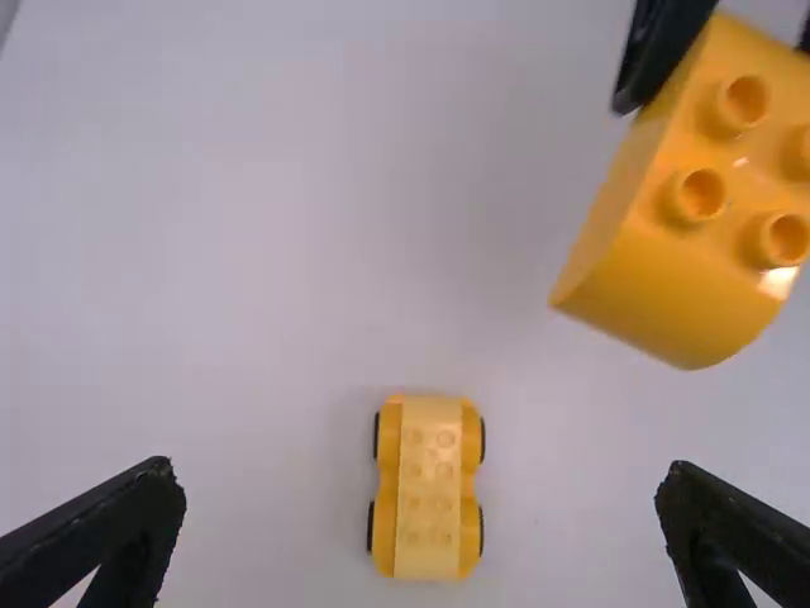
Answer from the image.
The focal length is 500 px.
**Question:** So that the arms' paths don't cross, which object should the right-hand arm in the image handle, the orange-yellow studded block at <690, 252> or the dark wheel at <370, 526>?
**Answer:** the orange-yellow studded block

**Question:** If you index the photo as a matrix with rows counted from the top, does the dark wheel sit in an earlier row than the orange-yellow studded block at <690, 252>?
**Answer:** no

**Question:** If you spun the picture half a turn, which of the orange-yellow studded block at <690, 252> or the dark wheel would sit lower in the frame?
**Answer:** the orange-yellow studded block

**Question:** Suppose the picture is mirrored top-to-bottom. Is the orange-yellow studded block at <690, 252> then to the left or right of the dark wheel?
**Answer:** right

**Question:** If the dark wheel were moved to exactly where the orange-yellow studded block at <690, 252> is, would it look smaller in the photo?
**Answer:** no

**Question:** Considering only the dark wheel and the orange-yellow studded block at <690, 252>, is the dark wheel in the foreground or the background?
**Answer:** the background

